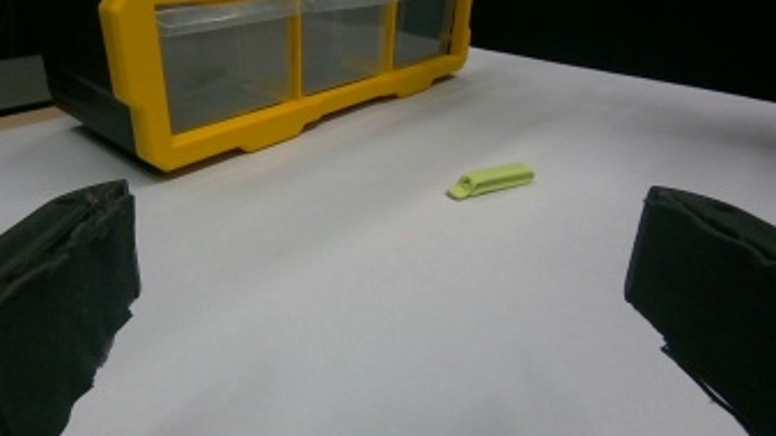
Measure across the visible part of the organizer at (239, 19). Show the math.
Physical size ≈ 41.1 cm
Opposite edges: (42, 39), (467, 39)
Apparent size = 467 - 42 = 425 px
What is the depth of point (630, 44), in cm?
66.2
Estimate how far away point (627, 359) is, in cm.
19.8
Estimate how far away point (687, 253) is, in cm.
8.1
